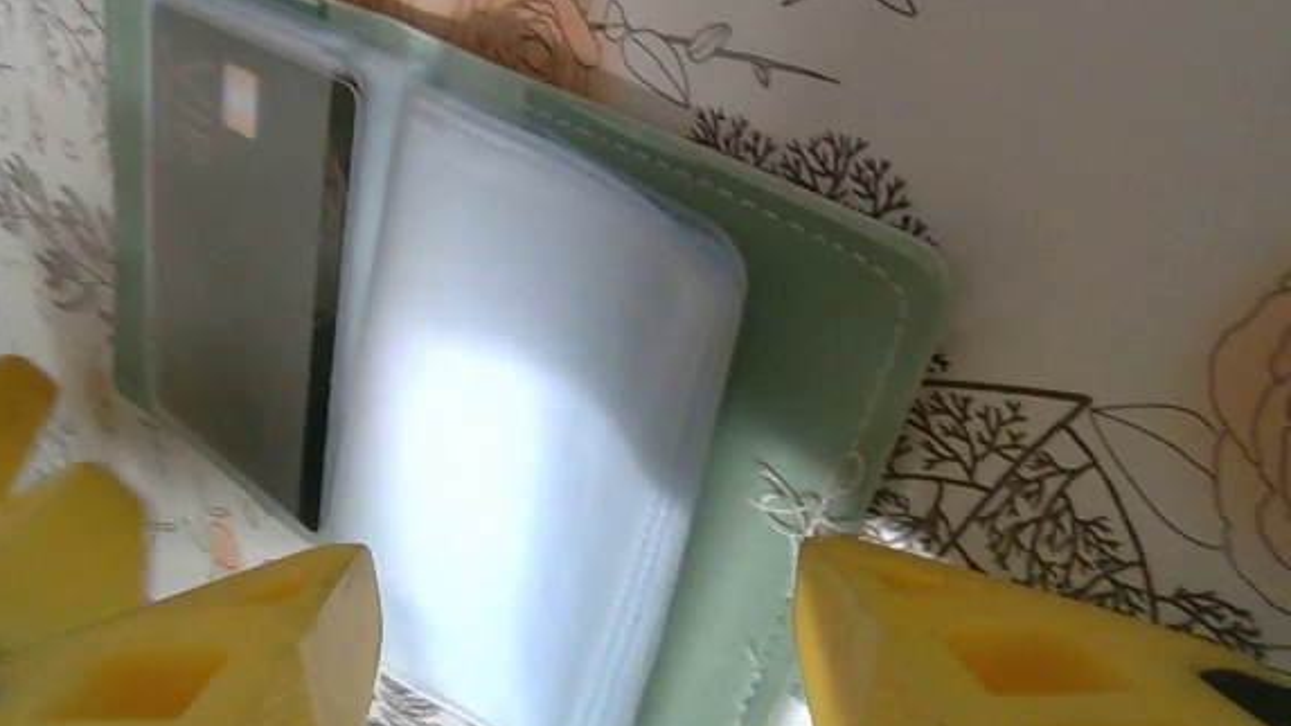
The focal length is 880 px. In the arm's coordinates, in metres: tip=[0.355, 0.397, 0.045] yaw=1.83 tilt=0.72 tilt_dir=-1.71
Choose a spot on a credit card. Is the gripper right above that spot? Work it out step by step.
Credit card: pixel (235, 271)
Spot straight below the gripper: (691, 506)
Gap right in the picture ~ -0.099 m
Gap up in the picture ~ 0.018 m
Picture right, in the arm's axes = (cos(yaw), sin(yaw)) = (cos(1.83), sin(1.83)) = (-0.256, 0.967)
Picture up, in the arm's axes = (-sin(yaw), cos(yaw)) = (-0.967, -0.256)
Move = gap right * picture right + gap up * picture up = -0.099 * (-0.256, 0.967) + 0.018 * (-0.967, -0.256) = (0.008, -0.100) m
Target = tip + move = (0.355, 0.397) + (0.008, -0.100) = (0.363, 0.297) m
Distance to move = sqrt(0.008**2 + (-0.100)**2) = 0.100 m
Lined up (within 0.02 m)? 0.100 >= 0.02, so no
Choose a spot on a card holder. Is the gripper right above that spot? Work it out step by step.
Card holder: pixel (841, 359)
Spot straight below the gripper: (691, 506)
Gap right in the picture ~ 0.016 m
Gap up in the picture ~ 0.022 m
Picture right, in the arm's axes = (cos(yaw), sin(yaw)) = (cos(1.83), sin(1.83)) = (-0.256, 0.967)
Picture up, in the arm's axes = (-sin(yaw), cos(yaw)) = (-0.967, -0.256)
Move = gap right * picture right + gap up * picture up = 0.016 * (-0.256, 0.967) + 0.022 * (-0.967, -0.256) = (-0.025, 0.010) m
Target = tip + move = (0.355, 0.397) + (-0.025, 0.010) = (0.330, 0.407) m
Distance to move = sqrt((-0.025)**2 + 0.010**2) = 0.027 m
Lined up (within 0.02 m)? 0.027 >= 0.02, so no
